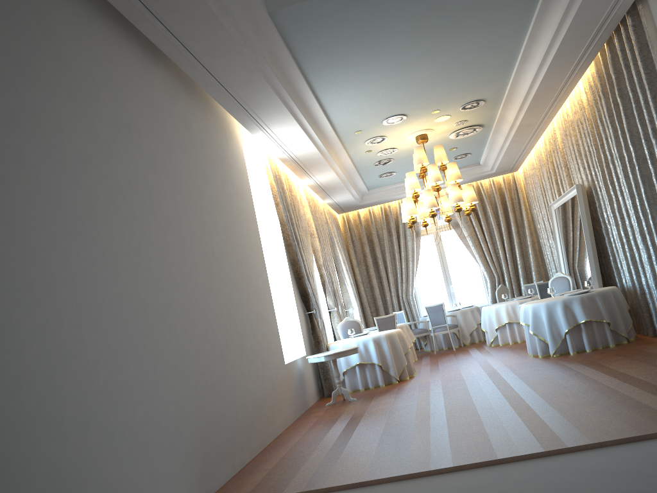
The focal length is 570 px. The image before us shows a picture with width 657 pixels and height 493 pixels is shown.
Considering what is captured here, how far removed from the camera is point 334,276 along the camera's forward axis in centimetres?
1254

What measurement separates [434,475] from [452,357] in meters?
7.44

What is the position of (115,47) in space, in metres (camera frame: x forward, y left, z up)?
(4.96, 1.86, 1.74)

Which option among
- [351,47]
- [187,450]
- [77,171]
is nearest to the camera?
[77,171]

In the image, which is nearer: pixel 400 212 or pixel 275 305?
pixel 275 305

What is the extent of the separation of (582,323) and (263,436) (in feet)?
16.6

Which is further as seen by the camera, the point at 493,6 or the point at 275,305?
the point at 275,305

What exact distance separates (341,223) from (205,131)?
9.45 meters

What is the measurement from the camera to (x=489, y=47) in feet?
24.8

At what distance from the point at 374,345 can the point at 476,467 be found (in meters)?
5.28

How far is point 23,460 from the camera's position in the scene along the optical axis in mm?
2859

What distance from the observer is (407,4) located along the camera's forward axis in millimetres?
6039

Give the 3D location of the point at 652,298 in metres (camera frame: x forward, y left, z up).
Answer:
(8.35, -4.75, -0.77)

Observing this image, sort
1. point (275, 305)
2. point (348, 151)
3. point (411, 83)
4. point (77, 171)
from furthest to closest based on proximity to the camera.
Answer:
point (348, 151) > point (275, 305) > point (411, 83) > point (77, 171)

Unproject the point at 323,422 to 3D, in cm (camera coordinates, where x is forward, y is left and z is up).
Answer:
(721, 6, -222)

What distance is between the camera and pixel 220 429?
5294 mm

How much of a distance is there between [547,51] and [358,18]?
297cm

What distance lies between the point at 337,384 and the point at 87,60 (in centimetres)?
667

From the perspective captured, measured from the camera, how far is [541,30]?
7.24 meters

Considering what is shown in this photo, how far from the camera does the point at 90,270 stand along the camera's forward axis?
12.5ft

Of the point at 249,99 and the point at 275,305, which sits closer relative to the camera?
the point at 249,99

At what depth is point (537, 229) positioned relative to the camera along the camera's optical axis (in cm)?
1472

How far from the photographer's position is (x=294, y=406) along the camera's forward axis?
7.94 meters
